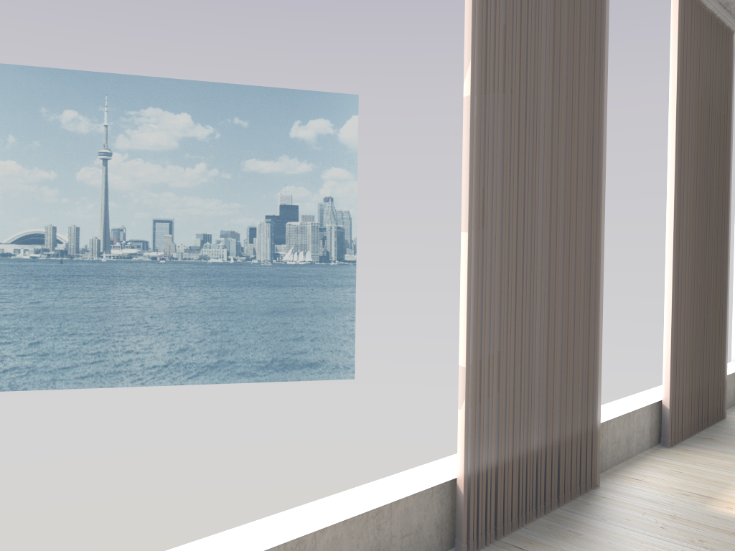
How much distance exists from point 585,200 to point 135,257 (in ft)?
97.3

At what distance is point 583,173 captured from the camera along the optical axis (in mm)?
2896

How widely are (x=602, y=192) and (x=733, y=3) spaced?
2094mm

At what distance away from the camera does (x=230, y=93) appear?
31.1 meters

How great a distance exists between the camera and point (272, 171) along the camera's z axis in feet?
104

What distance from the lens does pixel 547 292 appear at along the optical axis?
8.78ft

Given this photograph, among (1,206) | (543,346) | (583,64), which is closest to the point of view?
(543,346)

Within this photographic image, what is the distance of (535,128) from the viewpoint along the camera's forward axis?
2.58m

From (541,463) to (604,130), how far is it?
1.58 m

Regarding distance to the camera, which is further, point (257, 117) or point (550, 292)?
point (257, 117)

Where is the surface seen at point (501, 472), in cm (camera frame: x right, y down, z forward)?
(52, 76, 246)

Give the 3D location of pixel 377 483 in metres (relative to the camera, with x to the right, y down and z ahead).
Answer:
(0.04, 0.76, 2.31)

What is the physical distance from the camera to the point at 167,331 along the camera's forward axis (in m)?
30.5

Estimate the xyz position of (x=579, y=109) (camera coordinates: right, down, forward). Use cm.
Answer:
(95, -74, 285)

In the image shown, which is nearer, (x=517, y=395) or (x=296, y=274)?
(x=517, y=395)

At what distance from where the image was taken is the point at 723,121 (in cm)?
433

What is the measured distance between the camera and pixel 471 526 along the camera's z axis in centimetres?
232

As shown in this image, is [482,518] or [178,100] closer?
[482,518]

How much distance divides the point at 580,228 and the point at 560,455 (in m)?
1.01

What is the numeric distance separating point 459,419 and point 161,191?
98.7 feet

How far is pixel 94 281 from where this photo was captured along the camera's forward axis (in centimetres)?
2961

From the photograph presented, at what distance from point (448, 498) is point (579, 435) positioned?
0.88 m

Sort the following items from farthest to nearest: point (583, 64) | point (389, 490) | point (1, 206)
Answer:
point (1, 206), point (583, 64), point (389, 490)
